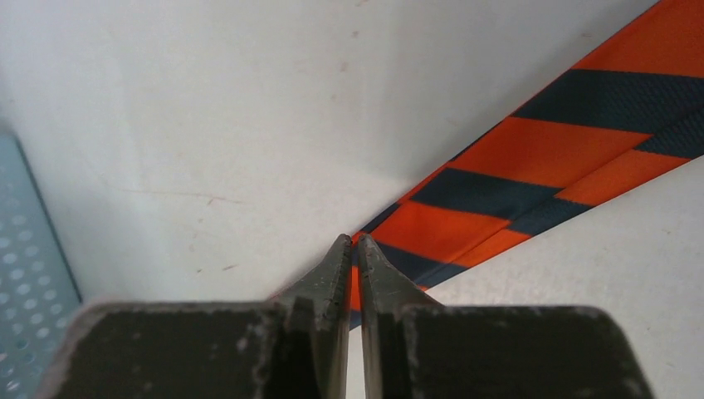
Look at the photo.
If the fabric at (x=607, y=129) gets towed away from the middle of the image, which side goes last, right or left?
left
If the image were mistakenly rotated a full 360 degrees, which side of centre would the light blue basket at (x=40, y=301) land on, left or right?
left
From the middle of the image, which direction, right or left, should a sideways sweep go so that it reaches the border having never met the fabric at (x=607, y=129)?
left
